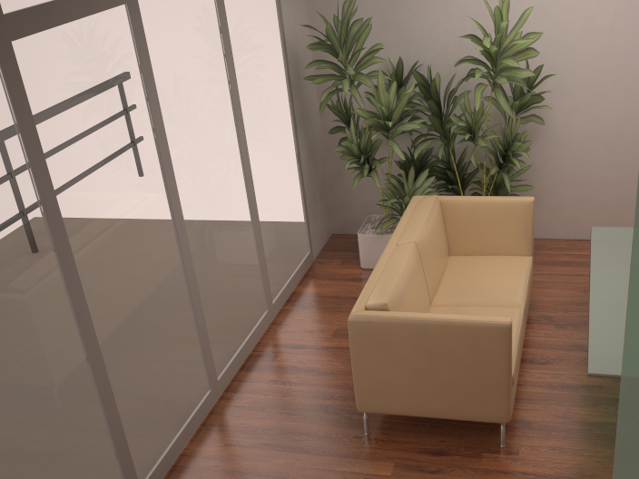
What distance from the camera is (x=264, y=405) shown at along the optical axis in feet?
16.3

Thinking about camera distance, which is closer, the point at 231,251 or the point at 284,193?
the point at 231,251

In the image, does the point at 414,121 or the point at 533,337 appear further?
the point at 414,121

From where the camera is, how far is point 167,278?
4.44 meters

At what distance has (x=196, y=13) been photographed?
4766mm

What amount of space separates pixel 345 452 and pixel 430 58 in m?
3.38

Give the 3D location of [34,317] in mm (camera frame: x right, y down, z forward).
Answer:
(-1183, 330, 3386)

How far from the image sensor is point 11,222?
3.26 m

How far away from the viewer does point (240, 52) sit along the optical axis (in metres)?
5.36

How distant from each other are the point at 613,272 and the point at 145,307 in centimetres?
279

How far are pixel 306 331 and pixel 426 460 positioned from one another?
1703mm

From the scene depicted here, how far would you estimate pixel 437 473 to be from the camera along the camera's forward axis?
418 centimetres

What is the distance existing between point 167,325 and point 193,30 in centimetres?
168

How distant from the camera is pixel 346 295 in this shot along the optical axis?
6.20 m

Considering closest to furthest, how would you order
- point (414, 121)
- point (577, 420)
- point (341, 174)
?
point (577, 420) → point (414, 121) → point (341, 174)

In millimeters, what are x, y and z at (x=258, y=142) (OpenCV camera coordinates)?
(-417, -658, 5645)

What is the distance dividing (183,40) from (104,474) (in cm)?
238

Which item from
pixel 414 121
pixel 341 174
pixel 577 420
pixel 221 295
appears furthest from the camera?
pixel 341 174

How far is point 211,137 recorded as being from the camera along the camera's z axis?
4948mm

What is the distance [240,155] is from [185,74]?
2.79ft

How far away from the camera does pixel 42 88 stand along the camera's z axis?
11.3ft

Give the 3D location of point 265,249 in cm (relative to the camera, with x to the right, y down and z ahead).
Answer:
(-38, 7, 580)

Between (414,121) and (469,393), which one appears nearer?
(469,393)
